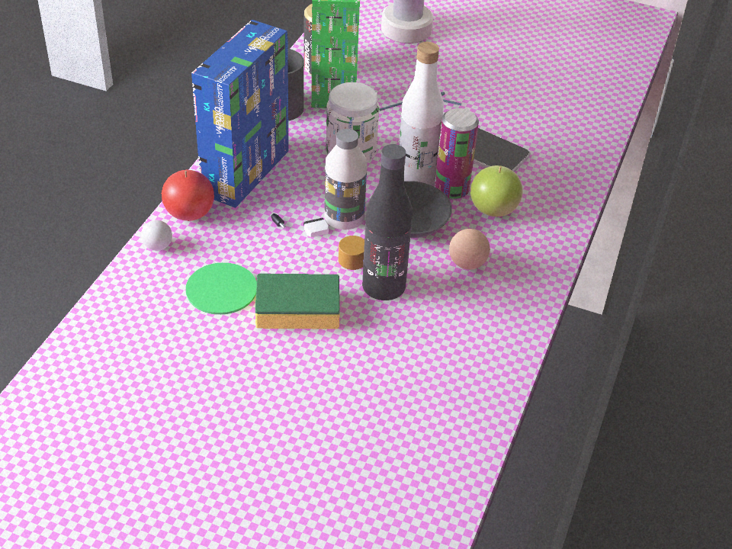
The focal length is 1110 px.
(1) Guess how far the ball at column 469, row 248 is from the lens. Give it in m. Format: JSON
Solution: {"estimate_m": 1.5}
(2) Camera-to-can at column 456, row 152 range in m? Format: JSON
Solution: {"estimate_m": 1.6}
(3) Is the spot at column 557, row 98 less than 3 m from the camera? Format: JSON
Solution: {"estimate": true}
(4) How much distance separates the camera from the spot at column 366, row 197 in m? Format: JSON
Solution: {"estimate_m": 1.7}
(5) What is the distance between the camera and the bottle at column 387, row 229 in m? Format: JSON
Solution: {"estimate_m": 1.4}
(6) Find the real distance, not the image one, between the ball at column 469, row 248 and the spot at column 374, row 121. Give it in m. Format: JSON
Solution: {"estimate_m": 0.3}
